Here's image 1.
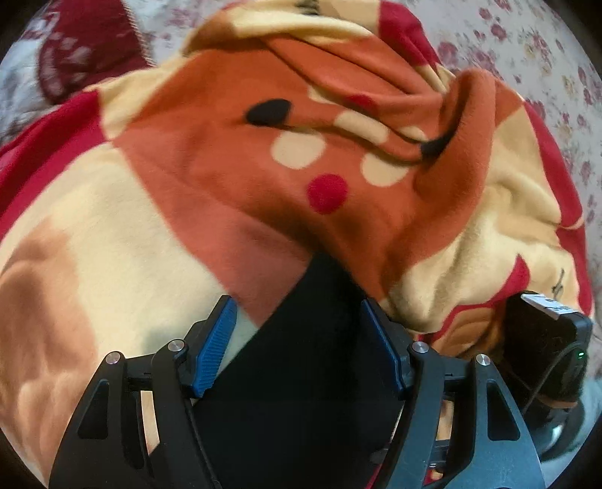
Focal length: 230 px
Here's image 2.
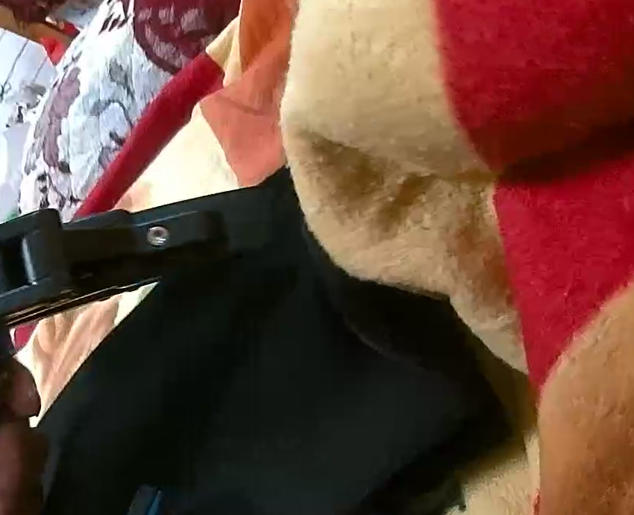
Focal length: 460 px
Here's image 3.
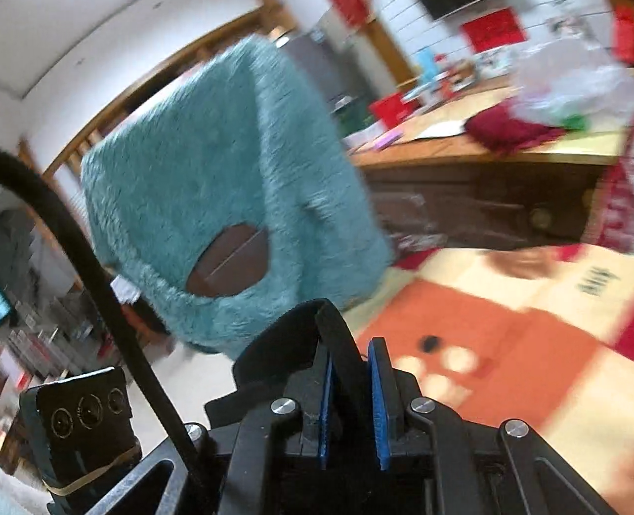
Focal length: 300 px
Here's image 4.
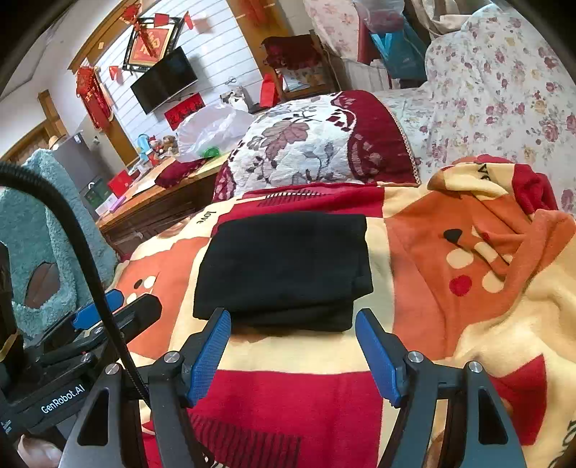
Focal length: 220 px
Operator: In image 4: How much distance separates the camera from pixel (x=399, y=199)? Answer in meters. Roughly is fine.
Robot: 0.34 metres.
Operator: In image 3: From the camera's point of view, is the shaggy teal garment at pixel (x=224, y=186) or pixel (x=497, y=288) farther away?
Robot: The shaggy teal garment at pixel (x=224, y=186).
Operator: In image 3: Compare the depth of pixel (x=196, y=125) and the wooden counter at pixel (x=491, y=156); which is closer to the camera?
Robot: Pixel (x=196, y=125).
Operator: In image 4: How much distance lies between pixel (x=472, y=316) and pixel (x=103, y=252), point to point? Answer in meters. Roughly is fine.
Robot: 0.78 metres.
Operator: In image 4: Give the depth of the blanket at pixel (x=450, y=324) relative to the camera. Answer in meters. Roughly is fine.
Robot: 0.19 metres.
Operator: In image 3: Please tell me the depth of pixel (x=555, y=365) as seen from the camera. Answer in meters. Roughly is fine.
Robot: 0.21 metres.
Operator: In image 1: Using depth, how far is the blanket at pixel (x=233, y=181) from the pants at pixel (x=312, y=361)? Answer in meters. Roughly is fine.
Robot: 0.12 metres.
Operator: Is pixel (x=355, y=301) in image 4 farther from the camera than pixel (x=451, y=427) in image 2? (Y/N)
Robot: Y.
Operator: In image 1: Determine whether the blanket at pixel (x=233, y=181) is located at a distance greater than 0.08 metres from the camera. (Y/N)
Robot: Y.
